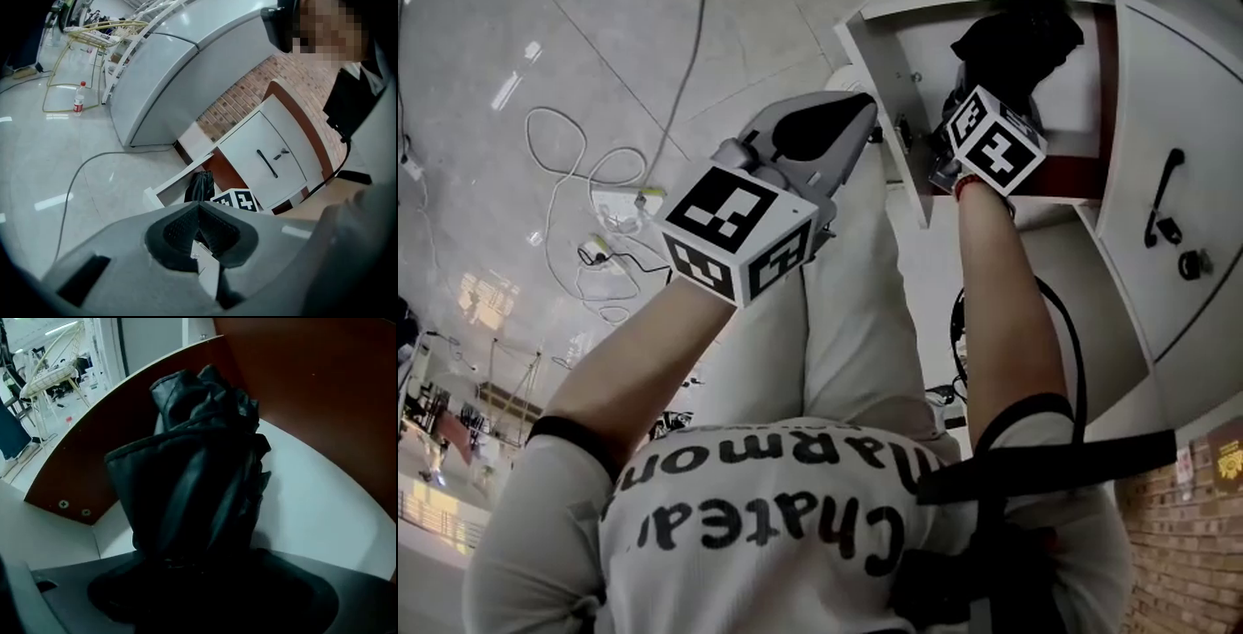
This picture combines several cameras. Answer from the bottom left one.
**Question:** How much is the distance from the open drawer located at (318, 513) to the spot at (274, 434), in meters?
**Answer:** about 0.106m

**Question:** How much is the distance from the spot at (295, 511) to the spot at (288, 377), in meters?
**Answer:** about 0.129m

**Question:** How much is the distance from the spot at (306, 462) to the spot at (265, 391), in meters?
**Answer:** about 0.092m

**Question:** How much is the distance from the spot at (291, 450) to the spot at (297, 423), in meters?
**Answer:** about 0.032m

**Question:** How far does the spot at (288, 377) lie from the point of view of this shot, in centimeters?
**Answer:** about 9.6cm

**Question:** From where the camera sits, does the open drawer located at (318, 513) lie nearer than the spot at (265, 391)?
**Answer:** yes

